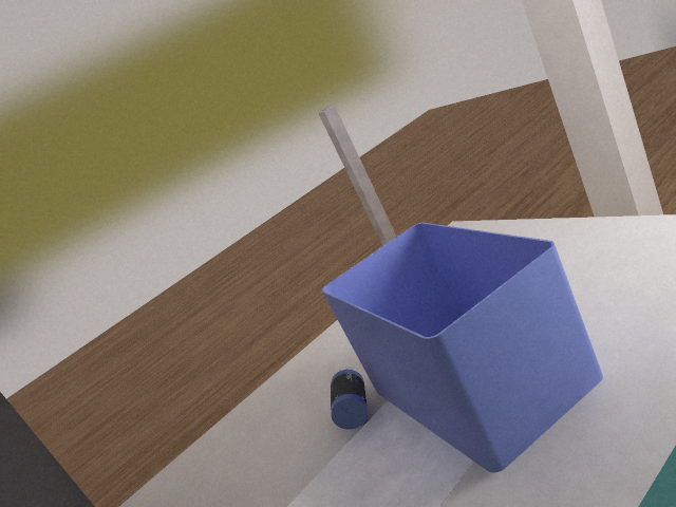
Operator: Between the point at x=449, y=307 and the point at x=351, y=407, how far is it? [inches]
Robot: 11.6
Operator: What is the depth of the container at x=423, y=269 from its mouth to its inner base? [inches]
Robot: 9.2
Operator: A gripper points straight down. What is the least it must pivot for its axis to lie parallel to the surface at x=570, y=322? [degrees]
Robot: 0
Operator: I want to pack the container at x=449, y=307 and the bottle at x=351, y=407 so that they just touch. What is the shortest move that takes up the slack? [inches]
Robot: 0.5
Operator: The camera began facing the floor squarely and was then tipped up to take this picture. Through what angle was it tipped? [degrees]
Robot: 71
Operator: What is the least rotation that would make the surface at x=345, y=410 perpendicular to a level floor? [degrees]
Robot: 0
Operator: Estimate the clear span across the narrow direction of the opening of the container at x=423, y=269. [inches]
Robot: 9.1
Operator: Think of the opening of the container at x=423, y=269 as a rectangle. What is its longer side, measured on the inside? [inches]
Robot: 13.6
